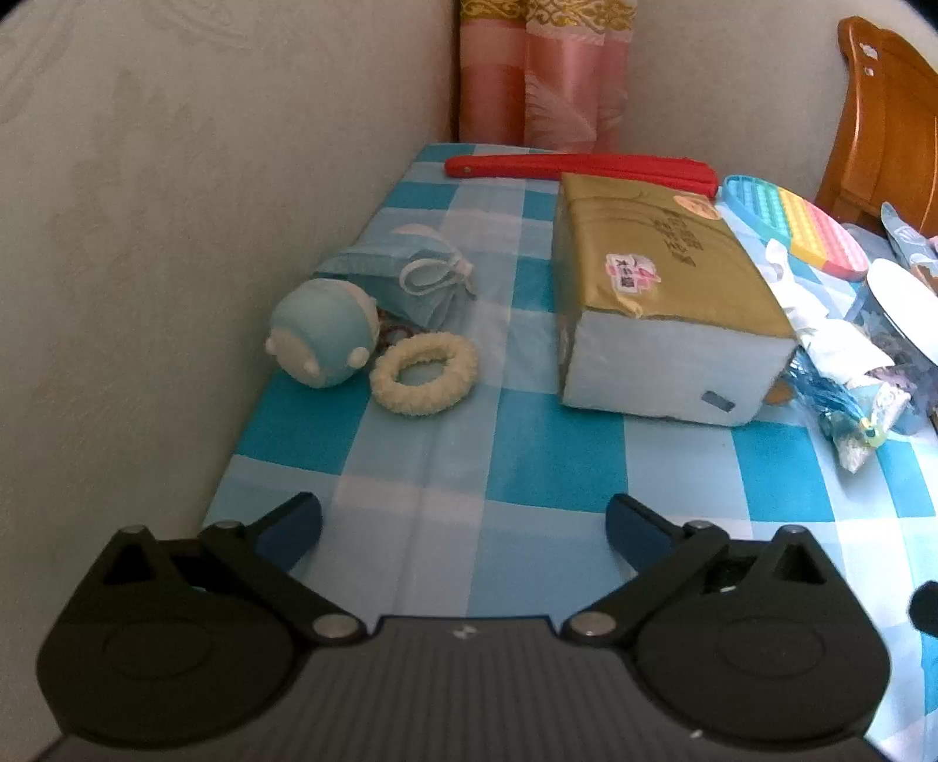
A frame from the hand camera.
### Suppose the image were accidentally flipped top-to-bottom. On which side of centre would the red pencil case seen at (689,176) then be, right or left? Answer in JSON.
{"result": "right"}

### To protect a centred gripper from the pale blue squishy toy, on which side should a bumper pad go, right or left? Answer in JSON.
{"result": "left"}

